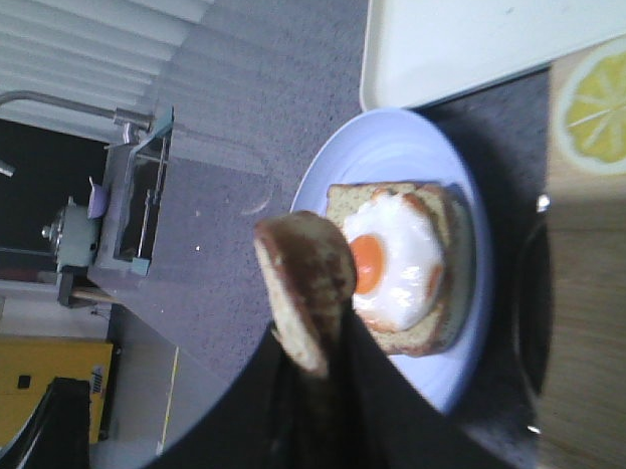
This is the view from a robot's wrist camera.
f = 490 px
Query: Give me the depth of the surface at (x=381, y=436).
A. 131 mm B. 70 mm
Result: B. 70 mm
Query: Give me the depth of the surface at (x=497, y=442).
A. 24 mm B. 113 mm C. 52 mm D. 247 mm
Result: D. 247 mm
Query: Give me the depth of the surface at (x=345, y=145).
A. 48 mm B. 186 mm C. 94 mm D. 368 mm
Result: D. 368 mm
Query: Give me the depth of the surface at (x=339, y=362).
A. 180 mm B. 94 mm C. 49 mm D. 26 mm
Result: B. 94 mm
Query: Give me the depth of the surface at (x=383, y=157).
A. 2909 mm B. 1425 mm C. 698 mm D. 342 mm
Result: D. 342 mm
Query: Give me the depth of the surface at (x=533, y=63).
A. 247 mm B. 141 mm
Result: A. 247 mm
